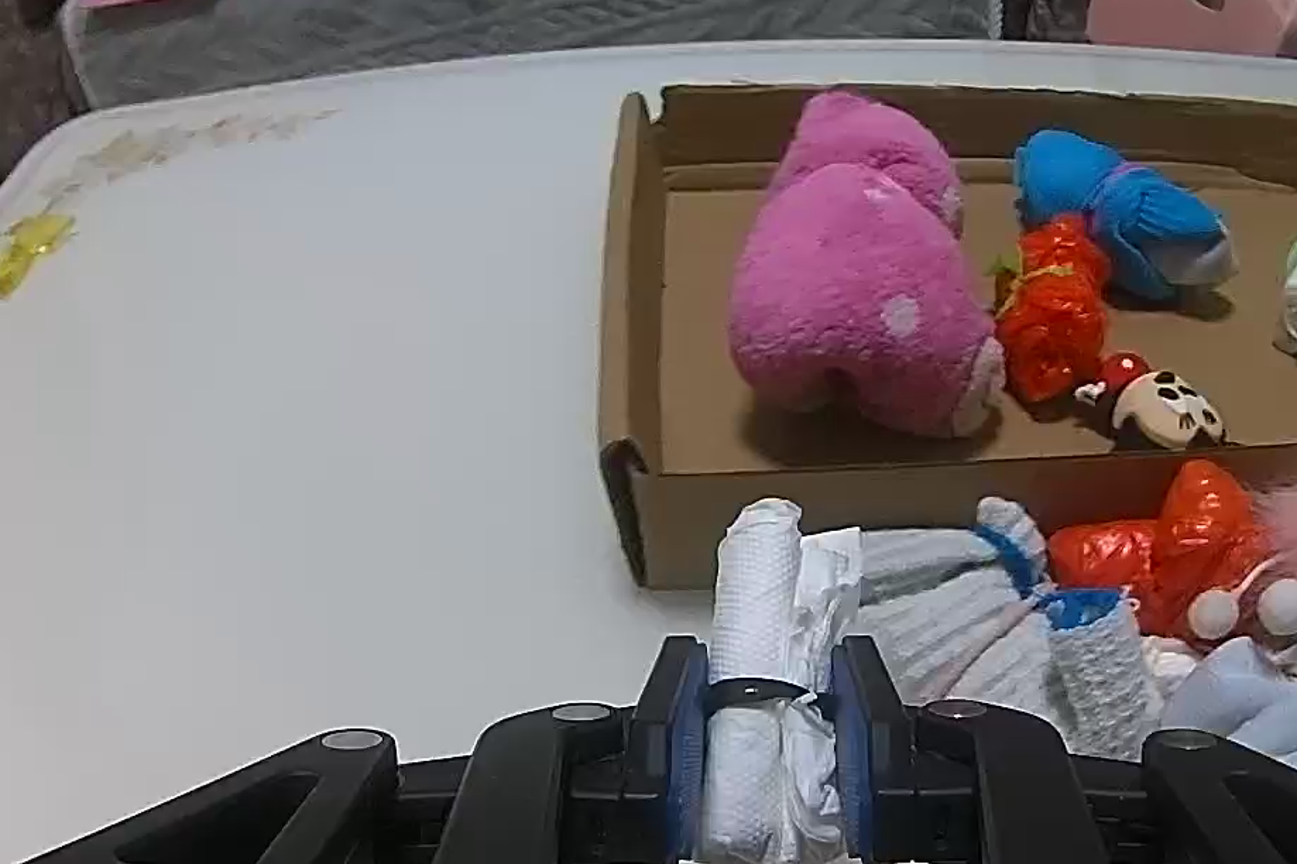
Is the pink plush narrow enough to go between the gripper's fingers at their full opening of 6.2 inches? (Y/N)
Y.
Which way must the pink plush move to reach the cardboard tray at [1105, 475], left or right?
right
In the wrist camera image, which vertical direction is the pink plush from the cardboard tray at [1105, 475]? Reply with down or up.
up
